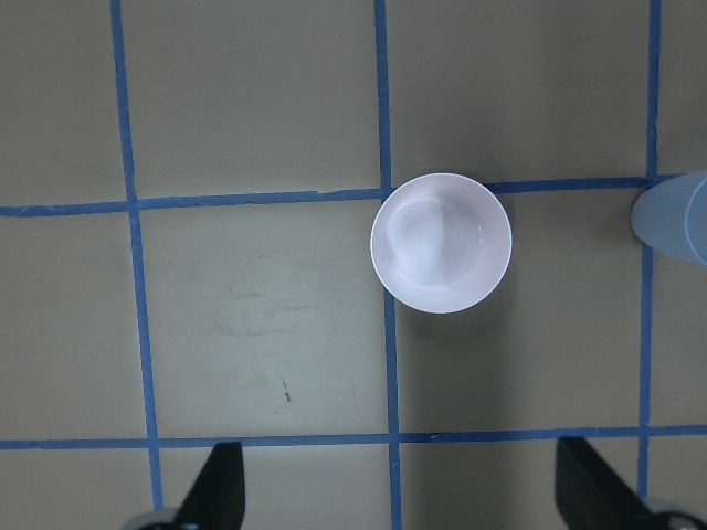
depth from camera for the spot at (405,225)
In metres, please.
I'd say 0.472 metres.
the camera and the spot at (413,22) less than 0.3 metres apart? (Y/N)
N.
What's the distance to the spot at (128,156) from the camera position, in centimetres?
The camera is 47.7 centimetres from the spot at (128,156).
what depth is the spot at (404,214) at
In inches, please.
I'd estimate 18.5 inches.
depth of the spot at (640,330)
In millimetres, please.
The camera is 478 millimetres from the spot at (640,330).
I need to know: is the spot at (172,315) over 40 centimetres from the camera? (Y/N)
Y.
